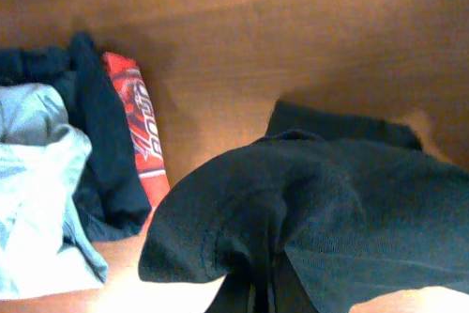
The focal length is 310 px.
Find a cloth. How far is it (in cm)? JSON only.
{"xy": [32, 258], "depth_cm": 30.0}
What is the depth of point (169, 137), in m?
0.388
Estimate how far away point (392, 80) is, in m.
0.336
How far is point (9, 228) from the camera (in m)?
0.295
